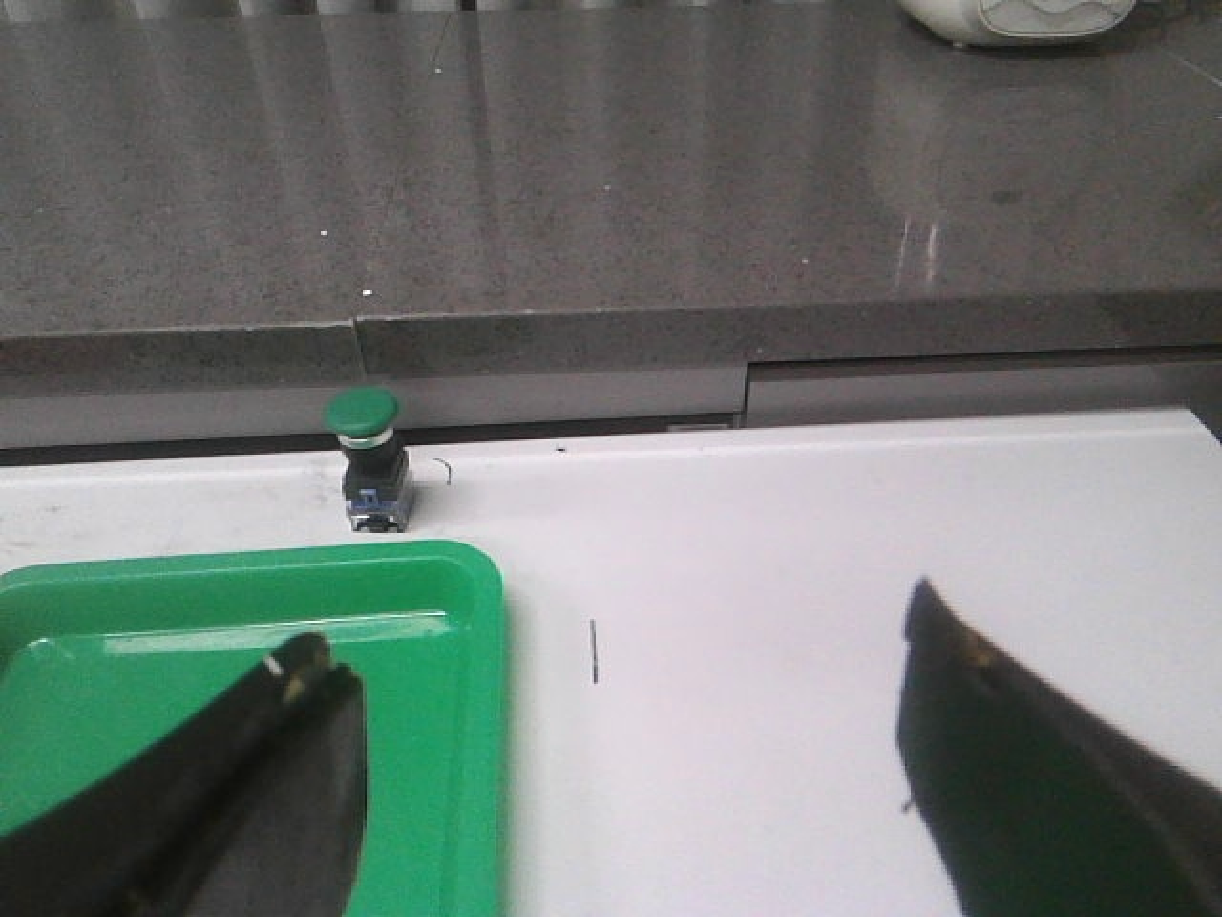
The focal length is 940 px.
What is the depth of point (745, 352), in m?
0.551
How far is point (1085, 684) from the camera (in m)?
0.441
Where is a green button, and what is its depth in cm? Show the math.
Pixel: (363, 411)
Endpoints: (325, 412), (396, 412)
Size in the image = 396 - 325 = 71 px
True size: about 3.7 cm
Depth = focal length * true size / size in the image = 940 * 3.7 / 71 = 49.0 cm
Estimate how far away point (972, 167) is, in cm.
67.8
